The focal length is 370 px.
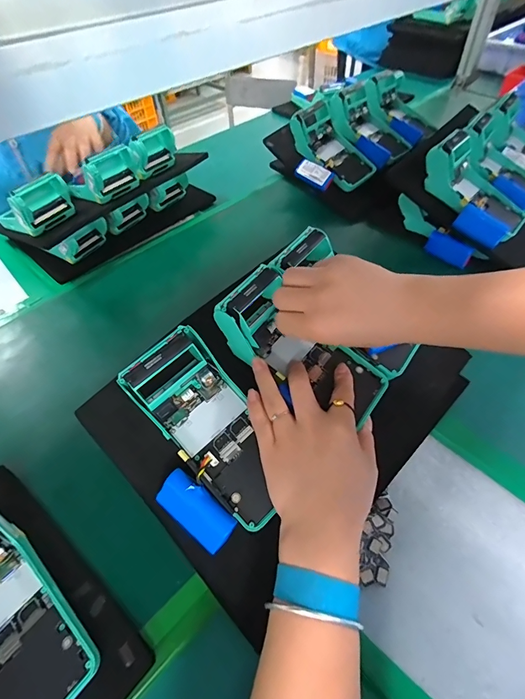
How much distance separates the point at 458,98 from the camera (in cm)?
106.2

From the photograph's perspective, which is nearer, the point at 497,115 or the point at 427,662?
the point at 427,662

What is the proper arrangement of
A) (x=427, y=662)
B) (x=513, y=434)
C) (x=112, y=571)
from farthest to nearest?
(x=513, y=434)
(x=112, y=571)
(x=427, y=662)

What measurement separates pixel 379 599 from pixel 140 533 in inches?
9.63

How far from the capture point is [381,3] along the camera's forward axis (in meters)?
0.133

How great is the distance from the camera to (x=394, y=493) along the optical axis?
14.53 inches

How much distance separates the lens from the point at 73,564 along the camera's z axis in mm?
322

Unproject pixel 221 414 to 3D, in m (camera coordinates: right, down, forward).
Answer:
(-0.037, 0.060, 0.338)

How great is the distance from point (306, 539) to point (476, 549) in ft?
0.636

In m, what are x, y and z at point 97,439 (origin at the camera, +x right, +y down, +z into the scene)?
(-0.149, 0.081, 0.333)

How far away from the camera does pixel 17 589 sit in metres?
0.305

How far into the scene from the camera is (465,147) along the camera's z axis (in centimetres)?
55.5

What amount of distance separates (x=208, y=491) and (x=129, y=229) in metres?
0.552

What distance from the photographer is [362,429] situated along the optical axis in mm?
331

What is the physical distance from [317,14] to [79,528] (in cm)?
42.2

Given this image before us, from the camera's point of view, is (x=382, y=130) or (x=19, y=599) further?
(x=382, y=130)

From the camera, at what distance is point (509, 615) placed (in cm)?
30.2

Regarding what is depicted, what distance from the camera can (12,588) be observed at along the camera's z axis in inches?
12.01

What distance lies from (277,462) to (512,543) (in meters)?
0.240

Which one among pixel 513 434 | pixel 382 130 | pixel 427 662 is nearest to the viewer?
pixel 427 662

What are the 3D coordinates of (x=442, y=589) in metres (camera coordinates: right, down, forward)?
(0.155, 0.207, 0.317)

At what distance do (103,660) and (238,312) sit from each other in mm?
287

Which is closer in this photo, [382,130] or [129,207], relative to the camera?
[129,207]
